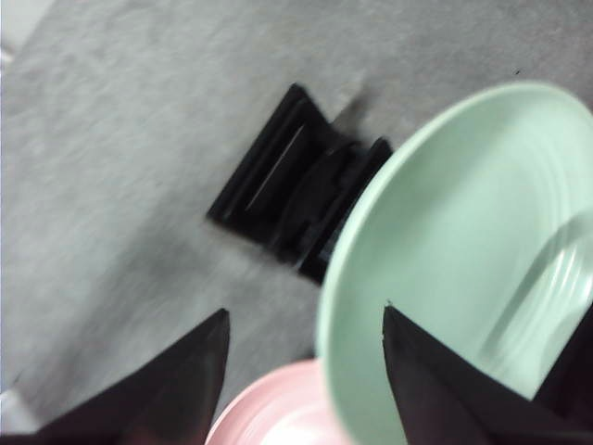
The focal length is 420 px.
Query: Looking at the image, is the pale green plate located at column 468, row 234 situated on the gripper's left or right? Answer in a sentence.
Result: Relative to the gripper, the pale green plate located at column 468, row 234 is on the right.
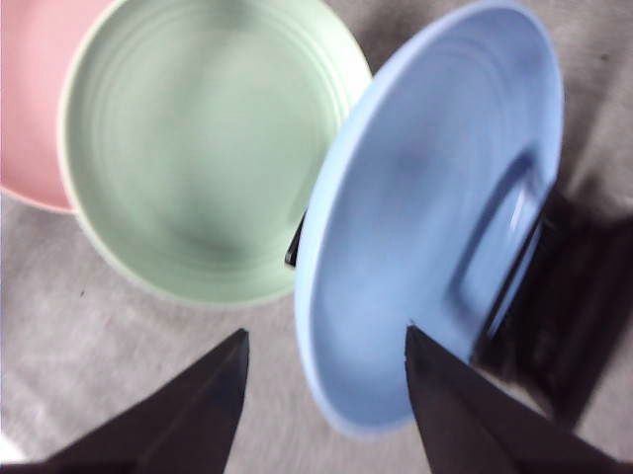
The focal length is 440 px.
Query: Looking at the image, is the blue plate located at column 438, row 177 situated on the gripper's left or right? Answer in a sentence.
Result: Relative to the gripper, the blue plate located at column 438, row 177 is on the right.
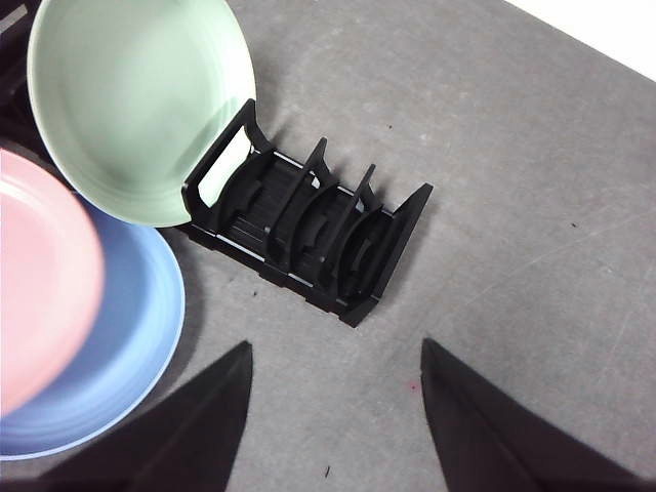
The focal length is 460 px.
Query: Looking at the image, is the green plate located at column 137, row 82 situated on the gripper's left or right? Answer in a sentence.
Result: Relative to the gripper, the green plate located at column 137, row 82 is on the left.
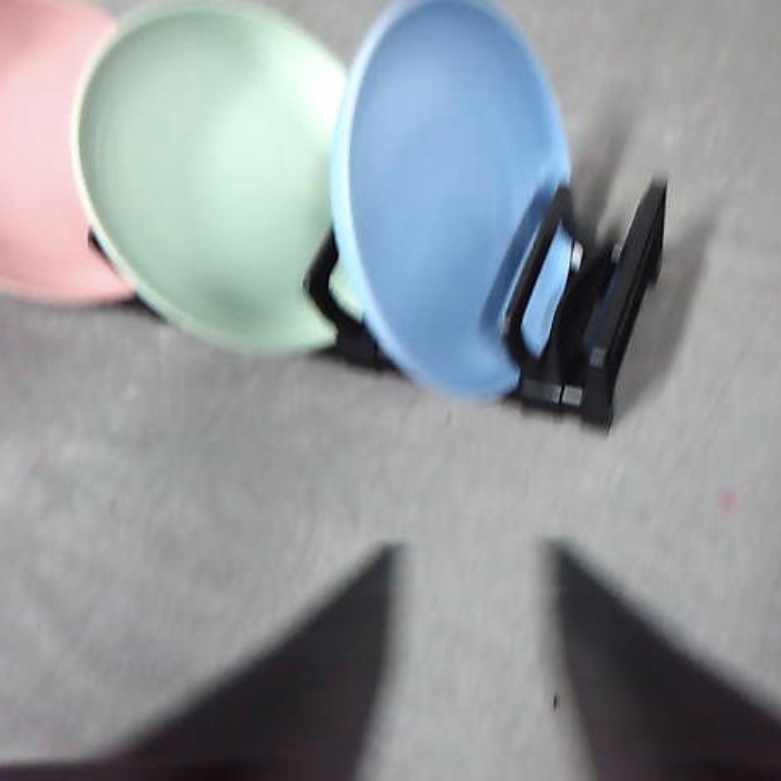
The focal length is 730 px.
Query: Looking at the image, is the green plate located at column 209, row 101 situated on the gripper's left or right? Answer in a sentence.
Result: Relative to the gripper, the green plate located at column 209, row 101 is on the left.
